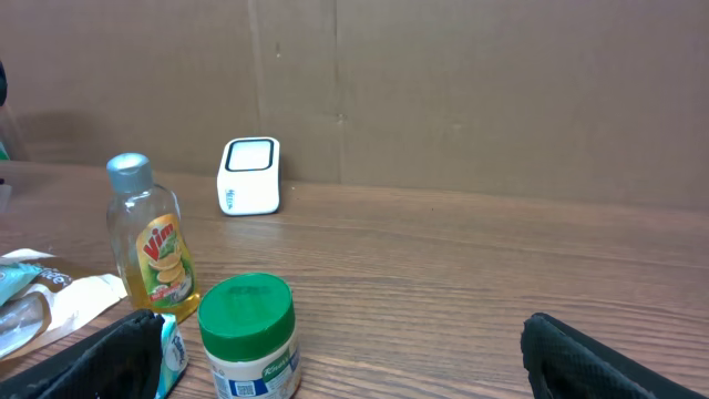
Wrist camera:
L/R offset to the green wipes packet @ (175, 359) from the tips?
Left 5.5 inches.
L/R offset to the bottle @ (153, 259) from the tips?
Left 6.8 inches.
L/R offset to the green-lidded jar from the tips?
Left 2.8 inches.
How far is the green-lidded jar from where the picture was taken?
Approximately 9.7 inches.
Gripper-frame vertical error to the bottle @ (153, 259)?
Down 4.2 inches.
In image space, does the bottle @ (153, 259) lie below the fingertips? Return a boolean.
False.
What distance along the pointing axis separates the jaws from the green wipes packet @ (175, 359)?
Approximately 5.2 inches.
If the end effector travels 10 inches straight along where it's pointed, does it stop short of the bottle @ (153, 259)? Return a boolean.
False
